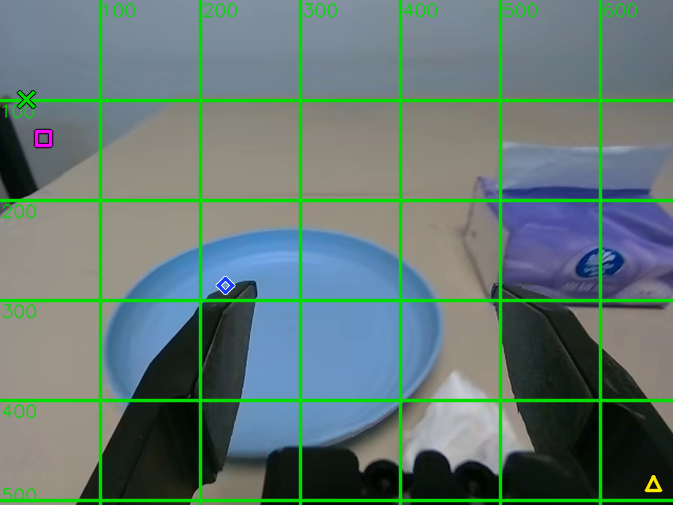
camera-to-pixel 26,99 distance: 130 cm
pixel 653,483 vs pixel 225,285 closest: pixel 653,483
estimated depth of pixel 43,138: 137 cm
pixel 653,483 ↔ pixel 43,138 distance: 171 cm
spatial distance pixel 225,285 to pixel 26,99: 144 cm
